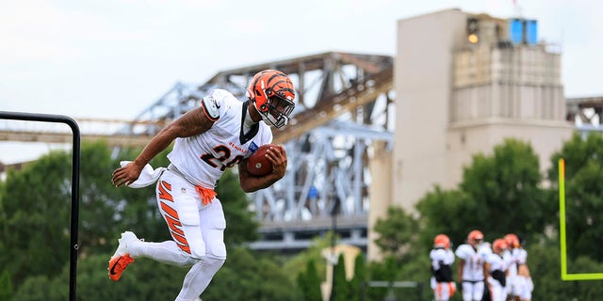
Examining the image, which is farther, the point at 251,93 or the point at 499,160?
the point at 499,160

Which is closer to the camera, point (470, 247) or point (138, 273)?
point (470, 247)

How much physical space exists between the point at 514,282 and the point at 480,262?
2.31m

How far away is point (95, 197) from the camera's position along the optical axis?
66.2m

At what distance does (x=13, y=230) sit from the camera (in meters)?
63.1

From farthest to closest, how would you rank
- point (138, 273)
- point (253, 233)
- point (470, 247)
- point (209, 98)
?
point (253, 233)
point (138, 273)
point (470, 247)
point (209, 98)

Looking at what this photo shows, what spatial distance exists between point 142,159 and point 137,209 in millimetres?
53112

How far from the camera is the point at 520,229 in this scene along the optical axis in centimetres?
6303

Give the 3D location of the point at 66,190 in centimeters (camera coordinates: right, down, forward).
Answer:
(-1022, 174, 6538)

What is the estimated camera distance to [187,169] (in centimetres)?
1330

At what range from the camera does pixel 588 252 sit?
59375 mm

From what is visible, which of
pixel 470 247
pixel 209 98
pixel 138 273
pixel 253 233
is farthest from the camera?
pixel 253 233

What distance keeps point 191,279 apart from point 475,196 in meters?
51.6

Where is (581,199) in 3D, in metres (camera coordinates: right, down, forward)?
(11.20, 1.98, 60.09)

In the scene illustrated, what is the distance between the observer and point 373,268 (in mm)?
63125

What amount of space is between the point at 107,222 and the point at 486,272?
4003 cm

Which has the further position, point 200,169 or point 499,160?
point 499,160

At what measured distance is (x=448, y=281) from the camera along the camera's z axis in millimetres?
30234

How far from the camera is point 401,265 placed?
72.7 metres

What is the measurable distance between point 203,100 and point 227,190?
5450 centimetres

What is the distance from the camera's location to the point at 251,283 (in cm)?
6175

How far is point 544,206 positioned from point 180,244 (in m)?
51.1

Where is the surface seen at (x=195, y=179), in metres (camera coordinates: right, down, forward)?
(-0.94, 0.25, 13.27)
